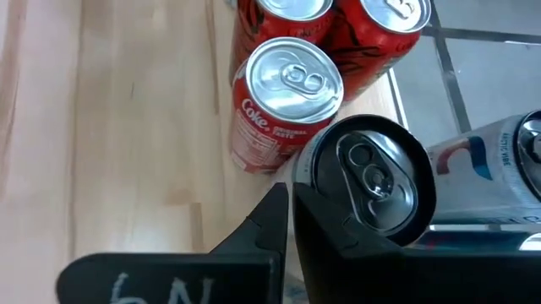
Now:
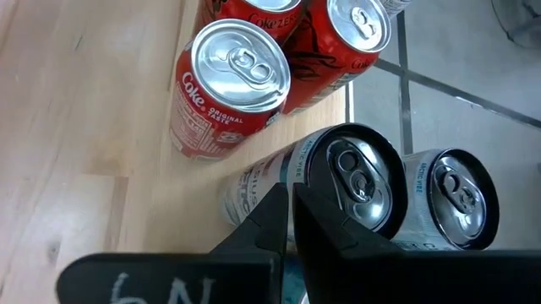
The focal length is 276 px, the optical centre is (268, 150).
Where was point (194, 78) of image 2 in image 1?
[254, 103]
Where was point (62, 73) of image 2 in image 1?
[126, 121]
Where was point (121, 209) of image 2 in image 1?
[200, 231]
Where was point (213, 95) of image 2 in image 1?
[274, 114]
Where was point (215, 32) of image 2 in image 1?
[262, 55]
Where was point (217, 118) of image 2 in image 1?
[282, 135]
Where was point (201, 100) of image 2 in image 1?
[264, 122]
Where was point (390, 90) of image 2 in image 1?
[426, 55]
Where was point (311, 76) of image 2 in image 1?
[354, 69]
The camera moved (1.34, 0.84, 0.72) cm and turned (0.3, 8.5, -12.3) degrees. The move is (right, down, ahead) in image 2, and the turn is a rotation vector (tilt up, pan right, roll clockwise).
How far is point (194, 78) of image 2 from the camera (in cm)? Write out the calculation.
Same point in image 1: (254, 103)
Lens distortion: small
With the camera's turn undone = (254, 103) rotated by (-0.3, -8.5, 12.3) degrees = (223, 97)
Disparity in x = 223 - 194 = 29 px
Pixels from centre = 223 - 268 = -45 px
Depth = (focal length * move right - pixels from centre * move ahead) / disparity = (276 * 1.34 - (-45) * 0.72) / 29 = (369.84 - (-32.4)) / 29 = 402.24 / 29 = 13.9 cm
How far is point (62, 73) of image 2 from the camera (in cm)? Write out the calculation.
Same point in image 1: (126, 121)
Lens distortion: small
With the camera's turn undone = (126, 121) rotated by (-0.3, -8.5, 12.3) degrees = (81, 83)
Disparity in x = 81 - 62 = 19 px
Pixels from centre = 81 - 268 = -187 px
Depth = (focal length * move right - pixels from centre * move ahead) / disparity = (276 * 1.34 - (-187) * 0.72) / 19 = (369.84 - (-134.64)) / 19 = 504.48 / 19 = 26.6 cm
